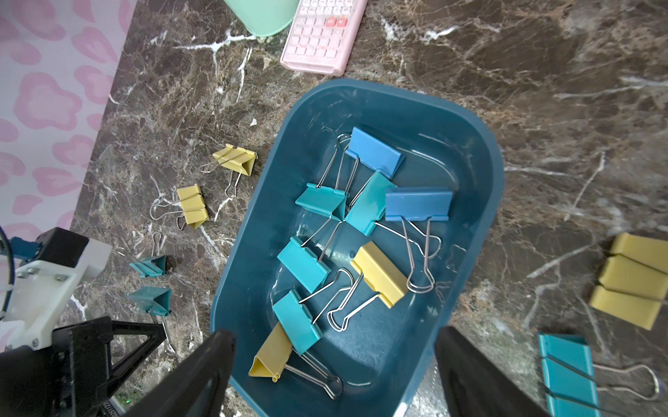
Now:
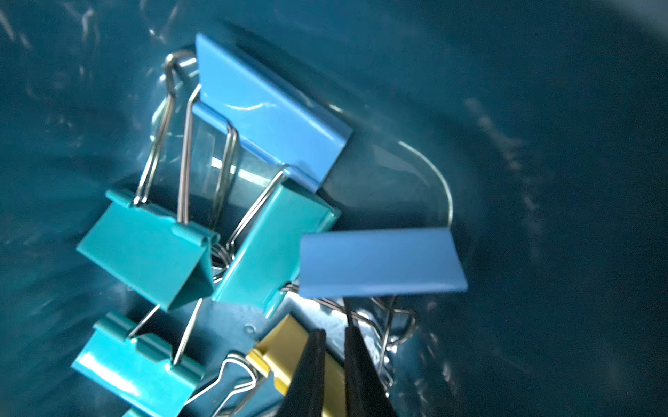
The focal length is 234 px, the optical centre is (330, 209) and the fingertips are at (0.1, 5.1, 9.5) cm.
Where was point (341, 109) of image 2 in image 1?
[401, 148]
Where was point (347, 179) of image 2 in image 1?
[408, 176]
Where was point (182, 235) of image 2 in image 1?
[336, 192]
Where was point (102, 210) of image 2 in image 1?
[304, 190]
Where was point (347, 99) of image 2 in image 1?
[402, 145]
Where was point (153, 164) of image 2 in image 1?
[326, 174]
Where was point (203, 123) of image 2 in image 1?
[348, 157]
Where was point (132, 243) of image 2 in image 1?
[315, 197]
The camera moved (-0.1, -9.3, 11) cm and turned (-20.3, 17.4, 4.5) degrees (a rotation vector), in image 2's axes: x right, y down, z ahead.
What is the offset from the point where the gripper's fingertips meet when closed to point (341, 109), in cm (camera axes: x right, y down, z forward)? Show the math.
Same point in image 1: (401, 148)
Lens distortion: small, but non-square pixels can throw off triangulation
Depth ≈ 8.0 cm
Right of the camera ≈ 0.4 cm
Down from the camera ≈ -3.2 cm
From the fingertips = (right, down, depth) − fingertips = (0.4, -3.2, 8.0) − (0.1, 5.1, 9.5) = (0.3, -8.3, -1.5) cm
Between the fingers? no
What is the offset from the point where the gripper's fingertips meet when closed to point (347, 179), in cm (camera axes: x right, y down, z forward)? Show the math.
Same point in image 1: (408, 176)
Lens distortion: small
Corrected for the turn = (408, 176) rotated by (20.3, -17.4, -4.5) degrees = (332, 83)
Disparity in y = 83 − 179 = -96 px
Pixels from centre = 83 − 209 = -126 px
Depth = (focal length × move down − pixels from centre × move ahead) ÷ disparity = (234 × (-9.3) − (-126) × 11) ÷ (-96) = (-2176.2 − (-1386)) ÷ (-96) = -790.2 ÷ (-96) = 8.2 cm
Right of the camera = (x − centre x) × depth ÷ focal length = (347 − 330) × 8.2 ÷ 234 = 0.6 cm
Down from the camera = (y − centre y) × depth ÷ focal length = (179 − 209) × 8.2 ÷ 234 = -1.1 cm
From the fingertips = (right, down, depth) − fingertips = (0.6, -1.1, 8.2) − (0.1, 5.1, 9.5) = (0.5, -6.2, -1.3) cm
Between the fingers? no
